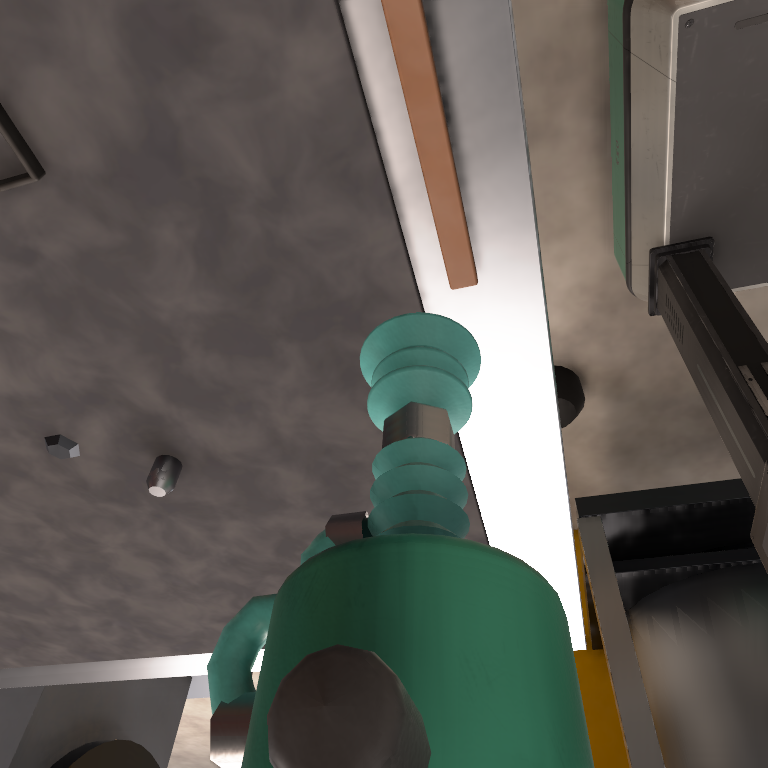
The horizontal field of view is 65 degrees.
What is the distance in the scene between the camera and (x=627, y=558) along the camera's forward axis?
54.82 inches

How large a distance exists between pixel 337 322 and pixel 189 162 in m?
0.134

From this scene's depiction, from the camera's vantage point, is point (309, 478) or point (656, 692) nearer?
point (309, 478)

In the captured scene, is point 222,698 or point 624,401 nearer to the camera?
point 222,698

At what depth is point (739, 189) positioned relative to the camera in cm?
95.0

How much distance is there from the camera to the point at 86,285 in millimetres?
400

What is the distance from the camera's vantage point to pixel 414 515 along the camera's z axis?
90mm

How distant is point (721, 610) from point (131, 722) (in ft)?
6.017

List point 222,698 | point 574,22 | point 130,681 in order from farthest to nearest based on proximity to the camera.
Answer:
point 130,681 > point 574,22 > point 222,698

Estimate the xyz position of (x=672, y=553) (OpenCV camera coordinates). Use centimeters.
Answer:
(65.6, 38.5, 137.0)

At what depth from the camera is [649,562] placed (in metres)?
1.324

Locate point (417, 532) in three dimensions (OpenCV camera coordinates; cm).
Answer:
(0.5, 2.1, 8.6)

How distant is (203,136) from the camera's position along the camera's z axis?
33.0cm

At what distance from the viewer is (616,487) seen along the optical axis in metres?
1.845

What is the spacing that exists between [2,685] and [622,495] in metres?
1.181

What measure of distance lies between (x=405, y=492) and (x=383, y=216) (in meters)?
0.288

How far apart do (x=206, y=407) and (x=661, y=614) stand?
48.87 inches

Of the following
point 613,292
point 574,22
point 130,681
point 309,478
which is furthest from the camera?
point 130,681

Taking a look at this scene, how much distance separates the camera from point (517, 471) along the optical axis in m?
0.517

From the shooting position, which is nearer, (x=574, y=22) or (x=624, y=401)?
(x=574, y=22)

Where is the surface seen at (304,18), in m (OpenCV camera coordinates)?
(-0.038, -0.175, 0.289)

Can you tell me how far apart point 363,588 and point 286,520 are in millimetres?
522

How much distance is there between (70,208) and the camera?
1.191 ft
